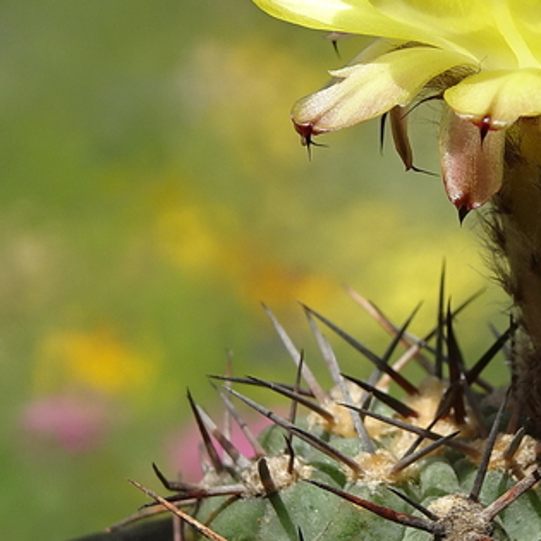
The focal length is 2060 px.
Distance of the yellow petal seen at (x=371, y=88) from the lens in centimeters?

The z-distance from the camera to the yellow petal seen at (x=371, y=88) is 15.8 centimeters.

